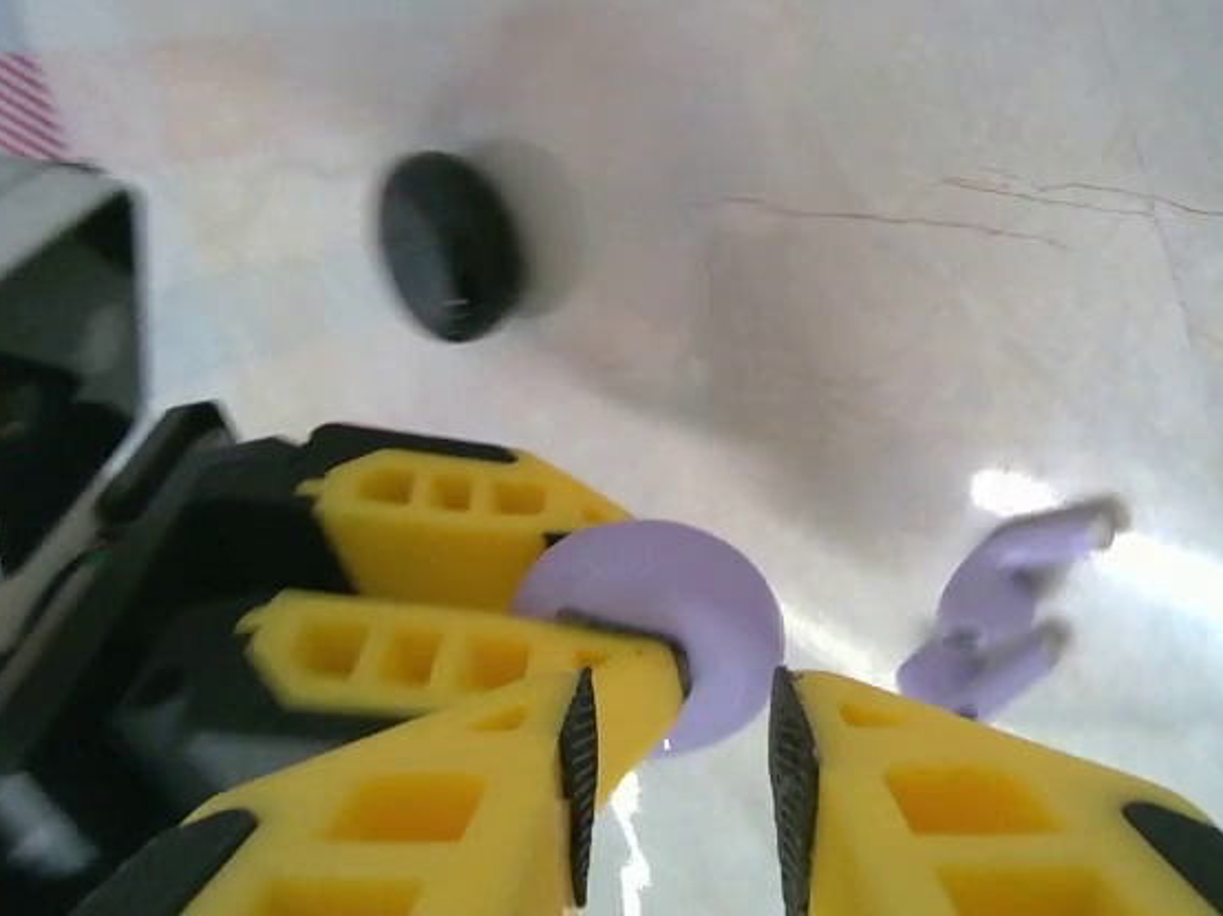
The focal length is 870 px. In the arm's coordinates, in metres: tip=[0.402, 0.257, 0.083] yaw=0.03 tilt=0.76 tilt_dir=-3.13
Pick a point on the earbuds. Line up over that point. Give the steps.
Earbuds: at (998, 619)
Where the gripper would land: (995, 456)
Gap right in the image ≈ 0.009 m
Gap up in the image ≈ -0.021 m
Image right, in the arm's axes = (cos(yaw), sin(yaw)) = (cos(0.03), sin(0.03)) = (1.000, 0.030)
Image up, in the arm's axes = (-sin(yaw), cos(yaw)) = (-0.030, 1.000)
Move = gap right * image right + gap up * image up = 0.009 * (1.000, 0.030) + (-0.021) * (-0.030, 1.000) = (0.010, -0.021) m
Target = tip + move = (0.402, 0.257) + (0.010, -0.021) = (0.412, 0.236) m
Distance to move = sqrt(0.010^2 + (-0.021)^2) = 0.023 m
Lined up already (within 0.02 m)? 0.023 >= 0.02, so no
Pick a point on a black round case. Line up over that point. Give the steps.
Black round case: at (447, 243)
Where the gripper would land: (995, 456)
Gap right in the image ≈ -0.132 m
Gap up in the image ≈ 0.015 m
Image right, in the arm's axes = (cos(yaw), sin(yaw)) = (cos(0.03), sin(0.03)) = (1.000, 0.030)
Image up, in the arm's axes = (-sin(yaw), cos(yaw)) = (-0.030, 1.000)
Move = gap right * image right + gap up * image up = -0.132 * (1.000, 0.030) + 0.015 * (-0.030, 1.000) = (-0.132, 0.011) m
Target = tip + move = (0.402, 0.257) + (-0.132, 0.011) = (0.270, 0.268) m
Distance to move = sqrt((-0.132)^2 + 0.011^2) = 0.132 m
Lined up already (within 0.02 m)? 0.132 >= 0.02, so no
